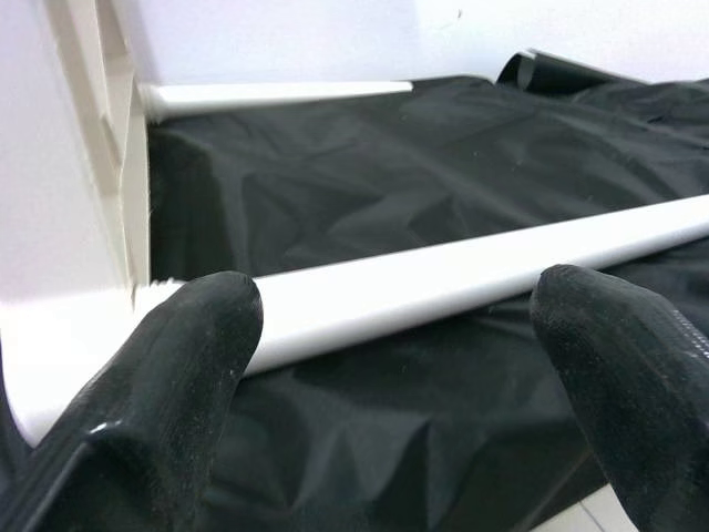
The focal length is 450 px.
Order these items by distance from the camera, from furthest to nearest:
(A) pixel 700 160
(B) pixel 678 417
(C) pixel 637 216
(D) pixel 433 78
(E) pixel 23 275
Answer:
(D) pixel 433 78 → (A) pixel 700 160 → (C) pixel 637 216 → (E) pixel 23 275 → (B) pixel 678 417

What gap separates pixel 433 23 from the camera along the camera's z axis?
76.8cm

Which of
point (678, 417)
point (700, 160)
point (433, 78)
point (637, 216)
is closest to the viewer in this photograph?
point (678, 417)

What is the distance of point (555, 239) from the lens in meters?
0.233

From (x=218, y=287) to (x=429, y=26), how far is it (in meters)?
0.816

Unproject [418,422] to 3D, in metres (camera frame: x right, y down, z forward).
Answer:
(0.022, 0.057, 0.161)

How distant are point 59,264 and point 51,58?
2.35 inches

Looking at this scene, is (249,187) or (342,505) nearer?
(342,505)

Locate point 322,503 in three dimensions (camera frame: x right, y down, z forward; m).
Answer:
(-0.011, 0.079, 0.147)

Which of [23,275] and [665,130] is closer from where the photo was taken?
[23,275]

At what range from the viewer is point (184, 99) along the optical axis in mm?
558

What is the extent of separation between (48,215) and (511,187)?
0.295 meters

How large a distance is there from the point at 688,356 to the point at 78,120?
0.483 feet

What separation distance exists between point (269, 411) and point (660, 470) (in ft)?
0.386

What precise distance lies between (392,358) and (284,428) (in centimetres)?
5.2

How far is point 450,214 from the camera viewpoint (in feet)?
0.951

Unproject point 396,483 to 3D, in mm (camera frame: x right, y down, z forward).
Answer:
(14, 76, 154)

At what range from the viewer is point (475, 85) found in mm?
761

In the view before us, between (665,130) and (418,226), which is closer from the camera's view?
(418,226)

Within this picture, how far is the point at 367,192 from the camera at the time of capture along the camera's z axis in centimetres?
32.1

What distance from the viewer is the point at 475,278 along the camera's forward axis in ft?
0.660

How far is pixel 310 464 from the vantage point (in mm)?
145

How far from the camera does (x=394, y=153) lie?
15.99 inches
